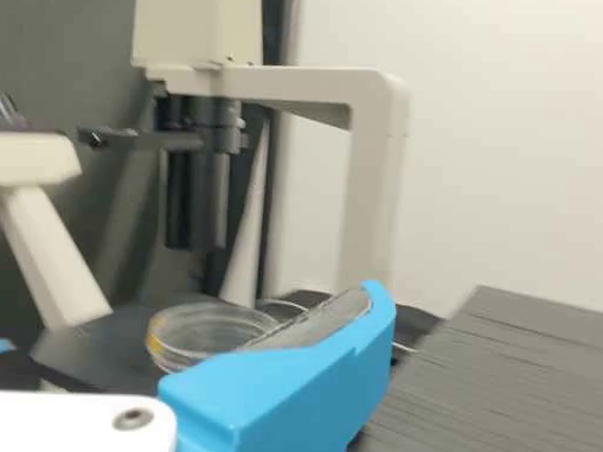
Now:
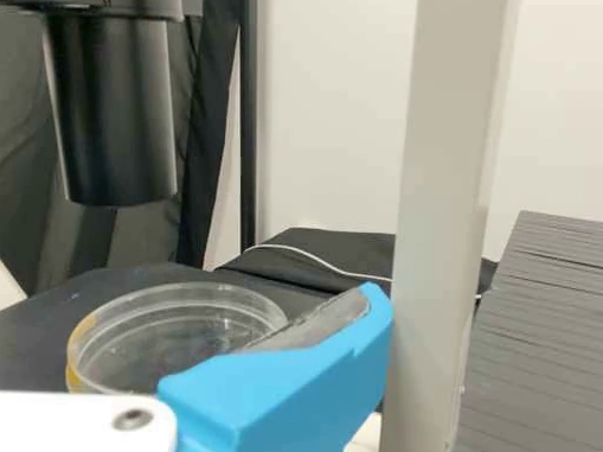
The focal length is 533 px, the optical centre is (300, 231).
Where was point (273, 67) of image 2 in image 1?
[293, 150]
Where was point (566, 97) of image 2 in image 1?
[535, 195]
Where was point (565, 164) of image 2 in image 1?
[534, 251]
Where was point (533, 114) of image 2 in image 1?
[508, 207]
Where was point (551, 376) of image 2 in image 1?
[453, 387]
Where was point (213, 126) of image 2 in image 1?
[238, 195]
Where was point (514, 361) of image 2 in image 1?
[431, 376]
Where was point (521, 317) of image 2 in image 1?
[448, 353]
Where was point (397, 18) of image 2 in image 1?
hidden
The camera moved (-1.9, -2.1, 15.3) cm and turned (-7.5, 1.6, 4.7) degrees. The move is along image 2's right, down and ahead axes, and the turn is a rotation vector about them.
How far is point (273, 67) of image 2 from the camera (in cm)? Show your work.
In image 1: (293, 150)
Lens distortion: small
With the camera's turn undone = (293, 150) rotated by (7.5, -1.6, -4.7) degrees = (268, 78)
Parallax in y = 78 − 67 = 11 px
Pixels from centre = 78 − 231 = -153 px
Depth = (focal length × move down − pixels from centre × move ahead) ÷ parallax = (533 × (-2.1) − (-153) × 15.3) ÷ 11 = (-1119.3 − (-2340.9)) ÷ 11 = 1221.6 ÷ 11 = 111.1 cm
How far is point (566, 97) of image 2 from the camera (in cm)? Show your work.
In image 1: (535, 195)
Lens distortion: small
With the camera's turn undone = (535, 195) rotated by (7.5, -1.6, -4.7) degrees = (515, 106)
Parallax in x = 515 − 566 = -51 px
Pixels from centre = 515 − 300 = 215 px
Depth = (focal length × move right − pixels from centre × move ahead) ÷ parallax = (533 × (-1.9) − 215 × 15.3) ÷ (-51) = (-1012.7 − 3289.5) ÷ (-51) = -4302.2 ÷ (-51) = 84.4 cm
